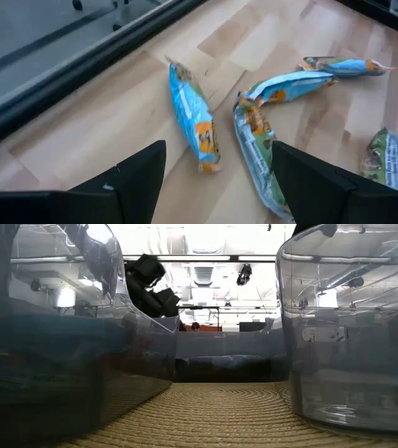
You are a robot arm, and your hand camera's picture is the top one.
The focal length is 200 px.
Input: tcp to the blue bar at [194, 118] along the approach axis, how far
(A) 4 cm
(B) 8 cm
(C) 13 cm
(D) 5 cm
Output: (B) 8 cm
